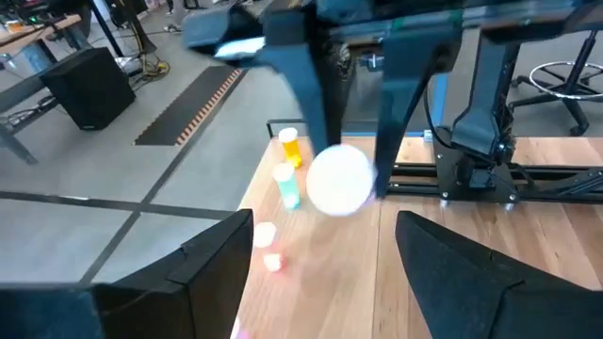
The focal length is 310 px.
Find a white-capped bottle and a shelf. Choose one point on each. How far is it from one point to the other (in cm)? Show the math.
White-capped bottle: at (337, 181), depth ≈ 13.5 cm
Shelf: at (320, 282), depth ≈ 33.1 cm
Difference in the image plane ≈ 11.5 cm
Depth difference = 33.1 - 13.5 = 19.6 cm
Straight-line distance = √(difference in the image plane² + depth difference²) = √(11.5² + 19.6²) = 22.7 cm
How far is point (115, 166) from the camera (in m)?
2.480
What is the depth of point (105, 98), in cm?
302.3
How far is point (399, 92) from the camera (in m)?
0.156
